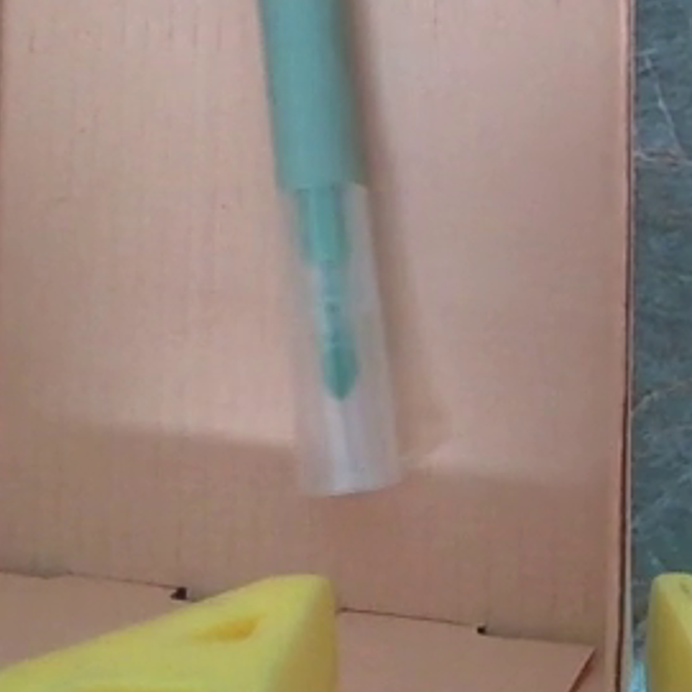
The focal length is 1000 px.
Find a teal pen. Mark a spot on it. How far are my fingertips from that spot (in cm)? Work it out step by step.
Where the fingertips would meet: pixel (491, 620), depth ≈ 9.3 cm
Teal pen: pixel (300, 75), depth ≈ 12.8 cm
Ahead = object depth - fingertip depth = 12.8 - 9.3 = 3.5 cm
Right of the fingertips ≈ -2.4 cm
Down from the fingertips ≈ -5.7 cm
Distance = sqrt(ahead^2 + right^2 + down^2) = sqrt(3.5^2 + (-2.4)^2 + (-5.7)^2) = 7.1 cm
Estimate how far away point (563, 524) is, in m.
0.12
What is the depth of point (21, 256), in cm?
14.6
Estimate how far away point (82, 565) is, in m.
0.14
